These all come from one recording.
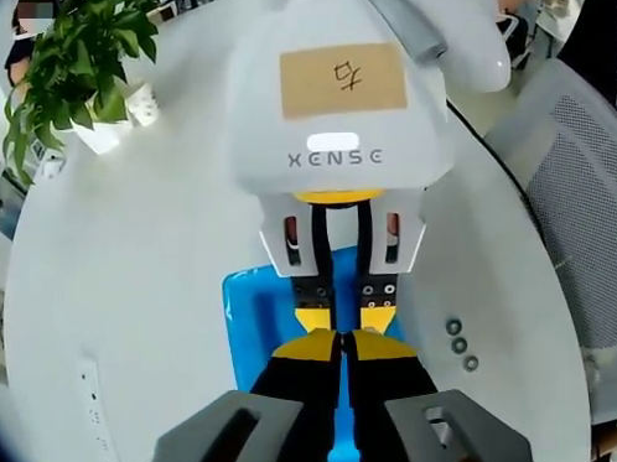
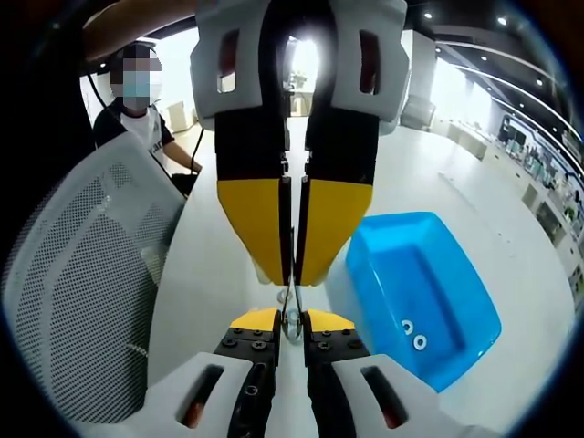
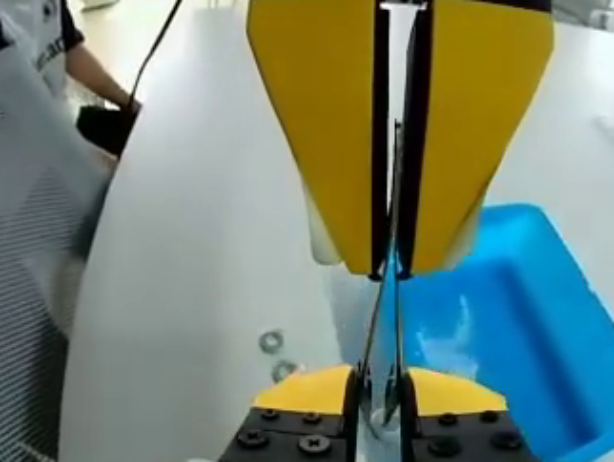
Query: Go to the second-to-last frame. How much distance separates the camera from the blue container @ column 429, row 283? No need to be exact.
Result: 7 inches
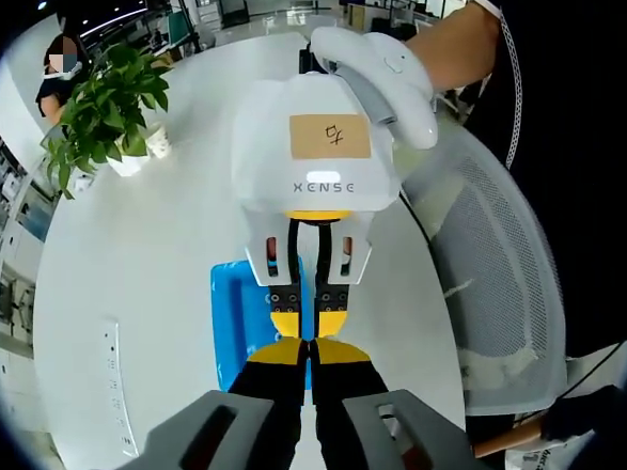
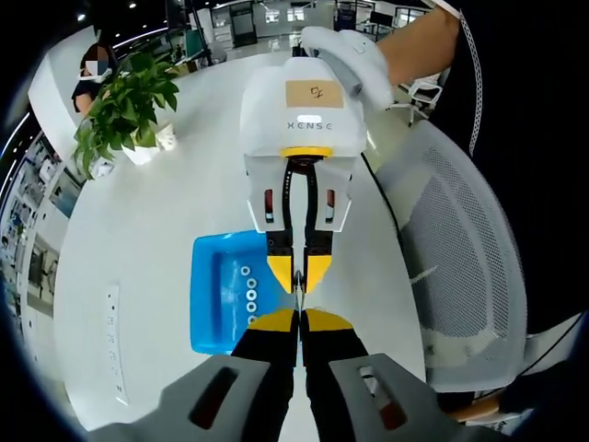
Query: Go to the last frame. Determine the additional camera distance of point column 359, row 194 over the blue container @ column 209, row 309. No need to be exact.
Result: 4 inches
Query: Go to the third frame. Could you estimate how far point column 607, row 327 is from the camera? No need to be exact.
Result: 7 inches
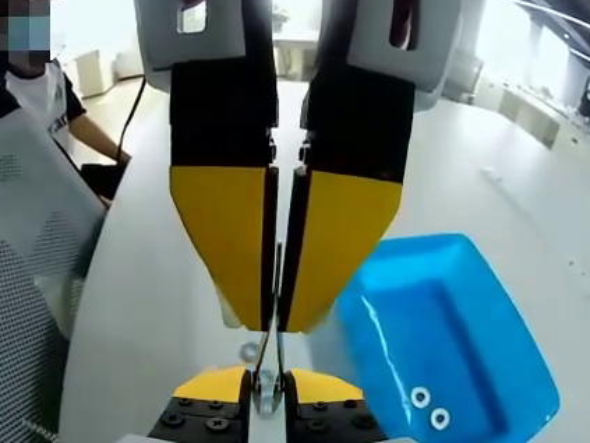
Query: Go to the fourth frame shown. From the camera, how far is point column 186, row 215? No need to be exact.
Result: 15 inches
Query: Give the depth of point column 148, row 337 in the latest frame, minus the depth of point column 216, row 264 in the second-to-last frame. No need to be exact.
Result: -4 inches
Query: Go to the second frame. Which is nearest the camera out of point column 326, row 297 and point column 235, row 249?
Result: point column 326, row 297
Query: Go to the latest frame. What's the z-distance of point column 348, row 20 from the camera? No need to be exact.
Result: 2 inches
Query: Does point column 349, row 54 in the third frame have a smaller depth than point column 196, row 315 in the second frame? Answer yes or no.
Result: yes
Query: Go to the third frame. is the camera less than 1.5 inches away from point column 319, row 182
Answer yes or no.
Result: no
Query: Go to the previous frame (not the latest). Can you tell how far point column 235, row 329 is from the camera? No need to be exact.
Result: 10 inches
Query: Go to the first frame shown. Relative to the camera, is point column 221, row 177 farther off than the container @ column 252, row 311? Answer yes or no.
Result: yes
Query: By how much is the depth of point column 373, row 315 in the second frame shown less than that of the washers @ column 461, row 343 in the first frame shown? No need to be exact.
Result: 2 inches
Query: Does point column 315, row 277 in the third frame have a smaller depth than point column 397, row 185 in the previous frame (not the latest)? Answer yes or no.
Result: yes
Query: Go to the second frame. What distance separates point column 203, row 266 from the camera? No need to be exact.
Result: 8 inches
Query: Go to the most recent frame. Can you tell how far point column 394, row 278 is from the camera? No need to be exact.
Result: 9 inches
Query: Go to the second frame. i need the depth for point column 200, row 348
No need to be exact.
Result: 5 inches
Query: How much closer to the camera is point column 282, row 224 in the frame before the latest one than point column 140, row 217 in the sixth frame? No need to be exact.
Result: 5 inches
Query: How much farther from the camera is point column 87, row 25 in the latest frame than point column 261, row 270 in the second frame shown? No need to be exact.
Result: 99 inches
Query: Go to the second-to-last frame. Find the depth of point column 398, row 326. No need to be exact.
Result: 9 inches
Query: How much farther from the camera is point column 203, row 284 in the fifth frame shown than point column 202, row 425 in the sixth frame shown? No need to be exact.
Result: 8 inches
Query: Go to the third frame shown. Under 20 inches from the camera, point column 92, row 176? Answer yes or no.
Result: yes
